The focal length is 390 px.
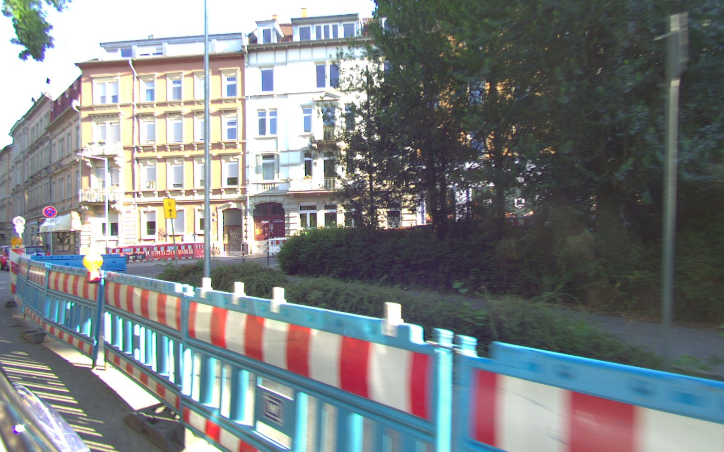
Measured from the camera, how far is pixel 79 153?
30586 millimetres

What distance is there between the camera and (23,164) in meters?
45.8

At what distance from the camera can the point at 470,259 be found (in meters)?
8.73

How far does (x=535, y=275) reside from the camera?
25.8 feet

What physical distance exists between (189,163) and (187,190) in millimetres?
2016

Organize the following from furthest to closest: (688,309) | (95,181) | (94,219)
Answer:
(95,181)
(94,219)
(688,309)

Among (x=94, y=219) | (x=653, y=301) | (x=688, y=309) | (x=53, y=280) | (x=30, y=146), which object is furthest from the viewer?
(x=30, y=146)

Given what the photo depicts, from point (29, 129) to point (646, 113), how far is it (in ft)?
189

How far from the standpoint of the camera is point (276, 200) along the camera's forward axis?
28.8 m

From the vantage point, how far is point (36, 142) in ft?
134

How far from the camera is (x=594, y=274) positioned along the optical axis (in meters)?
7.35

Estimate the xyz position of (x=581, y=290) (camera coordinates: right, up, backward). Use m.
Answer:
(4.16, -1.18, -7.40)

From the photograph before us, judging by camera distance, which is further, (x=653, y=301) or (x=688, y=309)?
(x=653, y=301)

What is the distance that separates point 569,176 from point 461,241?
2.84 m

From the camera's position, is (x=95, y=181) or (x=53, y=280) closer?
(x=53, y=280)

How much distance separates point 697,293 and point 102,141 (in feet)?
119

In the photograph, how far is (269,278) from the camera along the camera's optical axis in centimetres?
776

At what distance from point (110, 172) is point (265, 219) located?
1303 cm

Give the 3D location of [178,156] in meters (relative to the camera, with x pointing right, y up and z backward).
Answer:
(-14.07, 5.21, -29.43)

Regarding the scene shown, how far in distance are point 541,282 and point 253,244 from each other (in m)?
24.3

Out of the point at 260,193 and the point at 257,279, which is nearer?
the point at 257,279

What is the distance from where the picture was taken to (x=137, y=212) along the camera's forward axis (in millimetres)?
29692

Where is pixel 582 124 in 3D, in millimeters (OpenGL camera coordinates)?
(4185, 1874, -7378)
